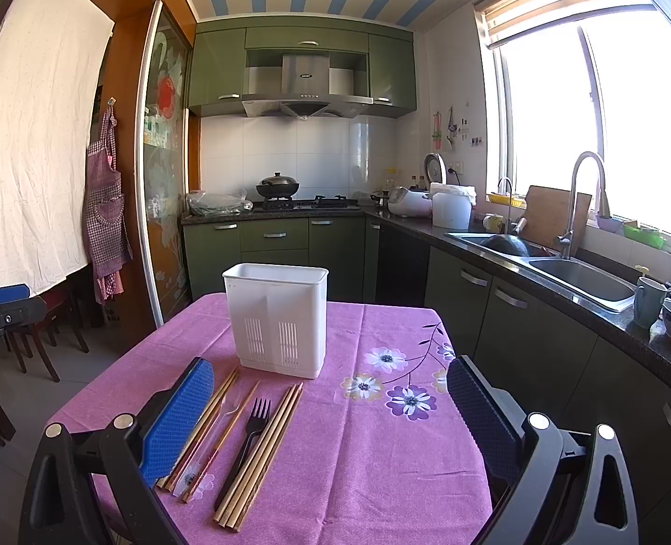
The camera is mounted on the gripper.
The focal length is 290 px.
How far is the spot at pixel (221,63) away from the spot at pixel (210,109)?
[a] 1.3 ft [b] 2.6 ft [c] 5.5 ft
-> [a]
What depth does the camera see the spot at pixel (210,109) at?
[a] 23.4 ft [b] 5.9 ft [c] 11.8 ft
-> [b]
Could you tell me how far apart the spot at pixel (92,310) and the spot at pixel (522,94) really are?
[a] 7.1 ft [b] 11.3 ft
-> [b]
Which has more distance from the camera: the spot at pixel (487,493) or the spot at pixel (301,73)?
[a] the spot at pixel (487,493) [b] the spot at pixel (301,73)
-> [b]
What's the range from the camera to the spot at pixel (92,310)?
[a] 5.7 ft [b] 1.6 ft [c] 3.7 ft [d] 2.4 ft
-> [a]
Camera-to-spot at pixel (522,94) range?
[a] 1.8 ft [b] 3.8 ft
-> [b]
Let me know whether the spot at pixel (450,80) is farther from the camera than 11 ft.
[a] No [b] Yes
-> [a]
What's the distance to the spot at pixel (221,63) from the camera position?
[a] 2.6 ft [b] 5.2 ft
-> [b]
